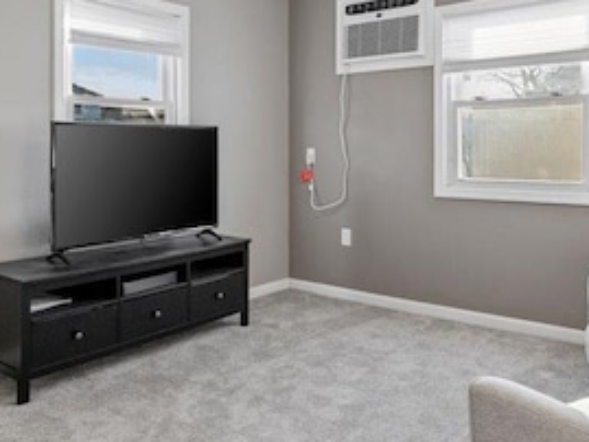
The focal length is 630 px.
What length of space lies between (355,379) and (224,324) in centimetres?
122

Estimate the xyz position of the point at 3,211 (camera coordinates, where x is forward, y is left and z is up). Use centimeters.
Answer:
(344, 157, 7)

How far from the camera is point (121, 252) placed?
12.4 feet

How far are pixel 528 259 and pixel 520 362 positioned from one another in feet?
2.51

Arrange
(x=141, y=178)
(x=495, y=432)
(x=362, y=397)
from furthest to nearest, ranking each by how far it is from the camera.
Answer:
(x=141, y=178) > (x=362, y=397) > (x=495, y=432)

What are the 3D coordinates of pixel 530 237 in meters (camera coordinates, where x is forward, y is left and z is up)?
(4.07, -1.52, -0.09)

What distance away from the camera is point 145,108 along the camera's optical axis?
4.14 m

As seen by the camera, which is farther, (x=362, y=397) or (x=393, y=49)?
(x=393, y=49)

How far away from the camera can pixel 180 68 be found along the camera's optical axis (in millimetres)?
4297

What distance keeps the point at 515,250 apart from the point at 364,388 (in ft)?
5.06

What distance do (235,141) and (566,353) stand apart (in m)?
2.63

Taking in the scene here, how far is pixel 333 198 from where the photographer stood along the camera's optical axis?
502 cm

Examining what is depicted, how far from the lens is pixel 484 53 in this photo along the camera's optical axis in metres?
4.14

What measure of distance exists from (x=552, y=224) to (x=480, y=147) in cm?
70

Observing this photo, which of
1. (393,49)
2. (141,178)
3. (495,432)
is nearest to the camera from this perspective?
(495,432)

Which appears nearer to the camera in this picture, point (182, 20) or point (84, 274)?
point (84, 274)

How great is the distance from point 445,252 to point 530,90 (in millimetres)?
1240

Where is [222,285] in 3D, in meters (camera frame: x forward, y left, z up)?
(4.13, 0.46, -0.40)

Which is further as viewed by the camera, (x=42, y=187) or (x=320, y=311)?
(x=320, y=311)

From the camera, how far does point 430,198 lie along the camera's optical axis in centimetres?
449

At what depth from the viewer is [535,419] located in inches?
59.1

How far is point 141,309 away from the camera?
362cm

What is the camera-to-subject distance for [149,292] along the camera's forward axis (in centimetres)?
367
